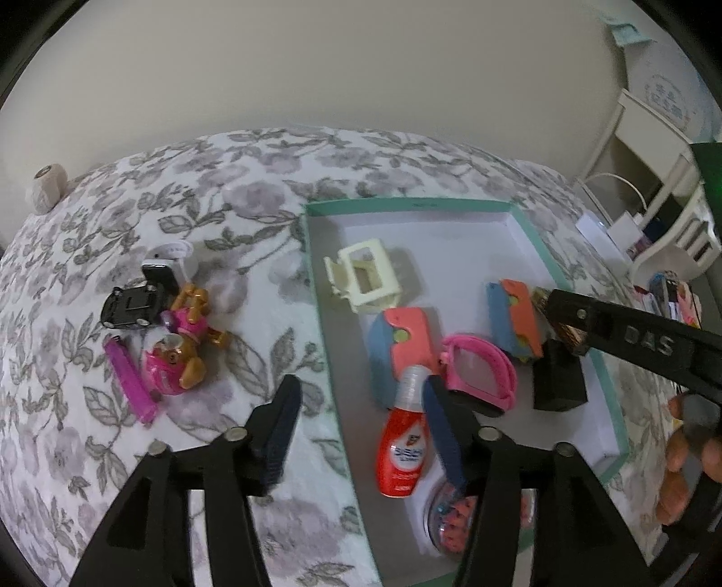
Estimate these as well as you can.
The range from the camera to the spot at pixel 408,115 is 15 inches.
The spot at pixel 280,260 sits 9 inches from the camera.
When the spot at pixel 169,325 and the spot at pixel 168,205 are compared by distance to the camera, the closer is the spot at pixel 169,325.
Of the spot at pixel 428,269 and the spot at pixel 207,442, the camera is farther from the spot at pixel 428,269.
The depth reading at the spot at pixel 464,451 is 3 inches.
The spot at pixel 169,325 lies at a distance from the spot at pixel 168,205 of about 8 inches.
